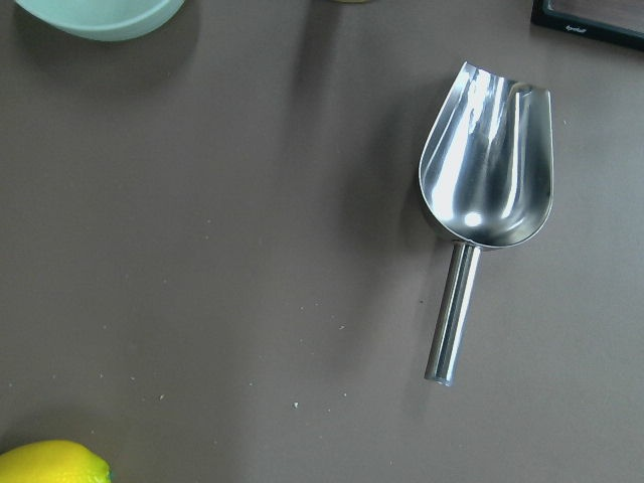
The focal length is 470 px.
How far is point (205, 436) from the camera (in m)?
0.338
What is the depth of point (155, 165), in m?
0.344
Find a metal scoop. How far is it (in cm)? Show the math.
Pixel: (486, 160)
Endpoints: (433, 223), (541, 226)
Apparent size = sqrt((541 - 433)**2 + (226 - 223)**2) = 108 px
Physical size ~ 7.7 cm
Depth = focal length * physical size / apparent size = 470 * 7.7 / 108 = 33.5 cm
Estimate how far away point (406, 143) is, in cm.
35.9
